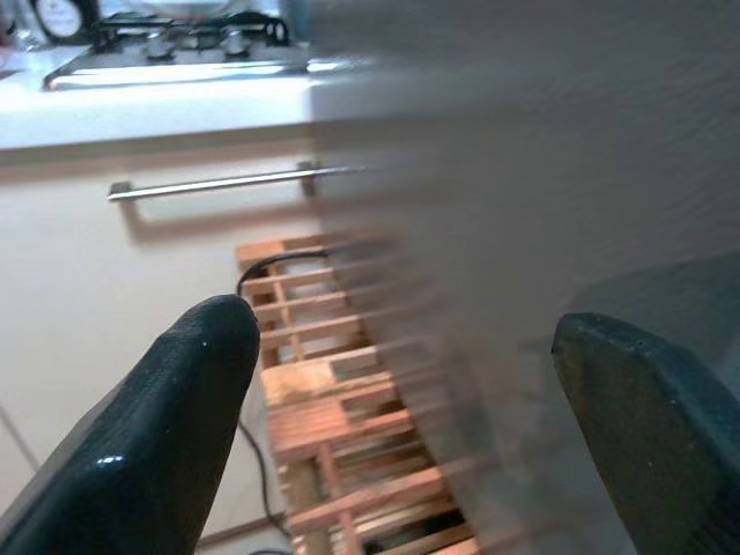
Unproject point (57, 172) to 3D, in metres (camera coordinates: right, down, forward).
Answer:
(-0.289, -0.099, 0.420)

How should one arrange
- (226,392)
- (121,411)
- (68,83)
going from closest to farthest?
(121,411) < (226,392) < (68,83)

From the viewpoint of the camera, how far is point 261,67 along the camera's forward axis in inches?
18.63

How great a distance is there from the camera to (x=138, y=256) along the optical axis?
0.485 metres

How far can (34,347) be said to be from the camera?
501 millimetres

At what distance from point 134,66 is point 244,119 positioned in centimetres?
12.2

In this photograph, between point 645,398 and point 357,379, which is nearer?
point 645,398

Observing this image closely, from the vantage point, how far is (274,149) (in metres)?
0.474

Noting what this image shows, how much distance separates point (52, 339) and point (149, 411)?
1.796 feet

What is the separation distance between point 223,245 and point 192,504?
1.538 feet

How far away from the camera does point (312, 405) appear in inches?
12.60

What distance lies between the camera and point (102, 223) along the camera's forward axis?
0.456 metres

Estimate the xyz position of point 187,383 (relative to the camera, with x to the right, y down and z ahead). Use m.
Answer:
(-0.027, 0.015, 0.067)

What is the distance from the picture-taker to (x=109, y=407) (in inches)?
2.41

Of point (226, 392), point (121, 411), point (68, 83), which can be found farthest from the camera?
point (68, 83)

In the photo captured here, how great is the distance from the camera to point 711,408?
61 mm

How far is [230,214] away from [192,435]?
1.494ft

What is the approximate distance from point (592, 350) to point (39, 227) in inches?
19.97

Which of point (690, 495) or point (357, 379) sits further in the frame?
point (357, 379)

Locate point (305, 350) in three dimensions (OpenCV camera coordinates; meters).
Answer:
(-0.057, 0.058, 0.388)

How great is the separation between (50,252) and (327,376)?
0.322 m

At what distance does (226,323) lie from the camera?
8.5 cm
